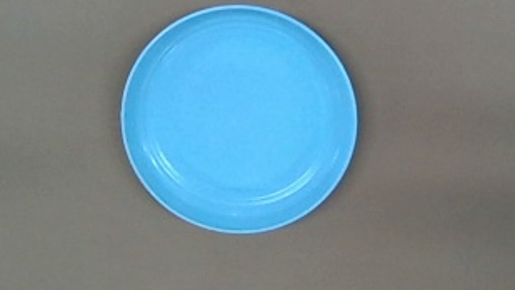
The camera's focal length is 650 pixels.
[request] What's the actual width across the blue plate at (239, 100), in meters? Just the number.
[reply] 0.198
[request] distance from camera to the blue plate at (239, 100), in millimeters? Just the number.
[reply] 557
